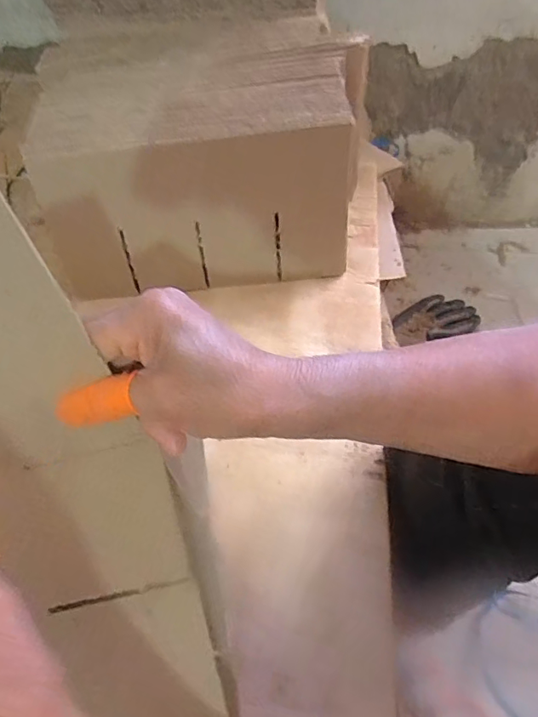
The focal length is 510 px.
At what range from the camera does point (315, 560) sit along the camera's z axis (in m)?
0.432

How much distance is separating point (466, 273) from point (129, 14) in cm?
77.7

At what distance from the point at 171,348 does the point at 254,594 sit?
274 millimetres

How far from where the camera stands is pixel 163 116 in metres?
0.472

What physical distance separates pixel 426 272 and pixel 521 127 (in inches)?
11.72

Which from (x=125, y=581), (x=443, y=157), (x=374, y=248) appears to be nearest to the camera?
(x=125, y=581)

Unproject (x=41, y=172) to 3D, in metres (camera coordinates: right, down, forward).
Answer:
(-0.222, -0.182, 0.473)

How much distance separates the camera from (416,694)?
0.685 m

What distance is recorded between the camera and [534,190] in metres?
1.057

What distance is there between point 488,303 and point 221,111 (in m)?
0.740

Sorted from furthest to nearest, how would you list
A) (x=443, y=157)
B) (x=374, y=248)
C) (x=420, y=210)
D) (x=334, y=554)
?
(x=420, y=210), (x=443, y=157), (x=374, y=248), (x=334, y=554)

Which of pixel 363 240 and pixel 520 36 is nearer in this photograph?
pixel 363 240

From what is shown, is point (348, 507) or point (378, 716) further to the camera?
point (348, 507)

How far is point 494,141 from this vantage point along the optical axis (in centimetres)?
96.1

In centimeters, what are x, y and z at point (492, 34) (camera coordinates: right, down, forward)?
(34.5, -50.6, 80.8)

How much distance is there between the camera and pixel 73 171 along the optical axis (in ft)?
1.546

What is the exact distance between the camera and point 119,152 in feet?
1.515

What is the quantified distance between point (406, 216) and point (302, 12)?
0.645 metres

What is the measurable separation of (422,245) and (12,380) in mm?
988

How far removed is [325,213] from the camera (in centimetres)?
54.0

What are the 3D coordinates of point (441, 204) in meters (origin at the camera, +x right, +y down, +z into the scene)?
(0.363, -0.329, 1.105)

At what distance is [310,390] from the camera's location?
0.247 m

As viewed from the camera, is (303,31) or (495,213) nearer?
(303,31)
